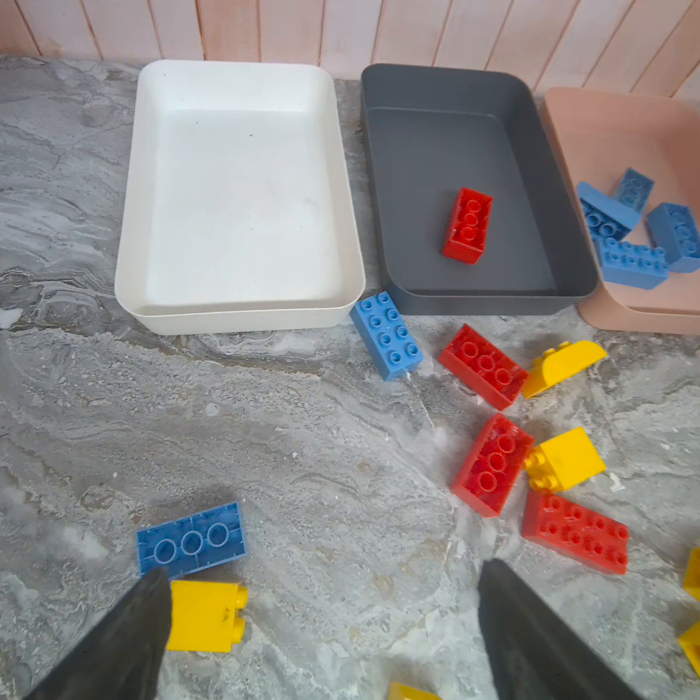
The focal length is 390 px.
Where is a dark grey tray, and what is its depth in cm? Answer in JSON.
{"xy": [455, 132], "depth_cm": 44.2}
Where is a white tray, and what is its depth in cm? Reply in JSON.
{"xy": [237, 244], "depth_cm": 35.6}
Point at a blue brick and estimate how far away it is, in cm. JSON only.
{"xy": [194, 543], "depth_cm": 24.4}
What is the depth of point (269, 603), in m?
0.255
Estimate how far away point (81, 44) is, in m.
0.451
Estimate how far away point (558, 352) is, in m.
0.313
